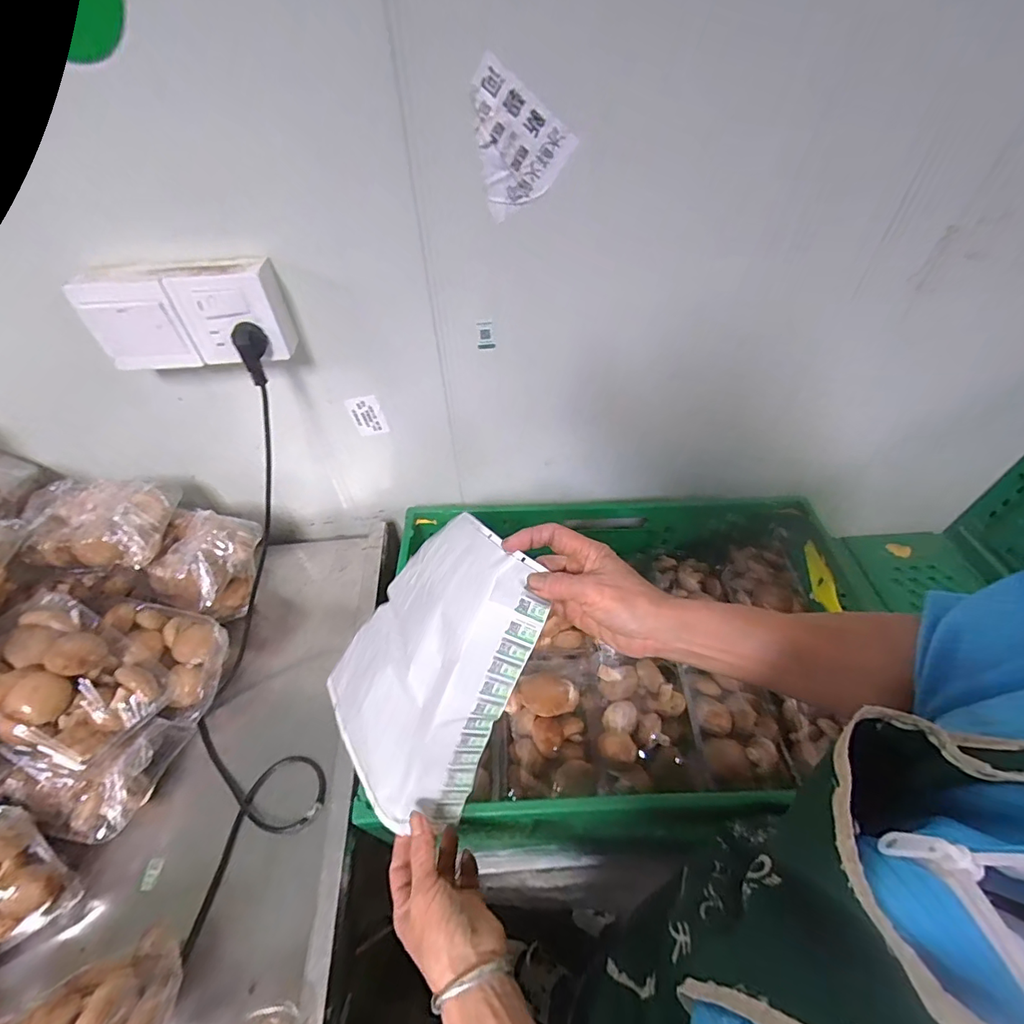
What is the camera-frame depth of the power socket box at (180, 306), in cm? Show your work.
Edges: (82, 322), (289, 309)
True span across the view ≈ 20.2 cm
Span in the image = √((289 − 82)² + (322 − 309)²) = 207 px
Focal length ≈ 470 px
Distance = focal length × true span ÷ span in the image = 470 × 20.2 ÷ 207 = 45.9 cm
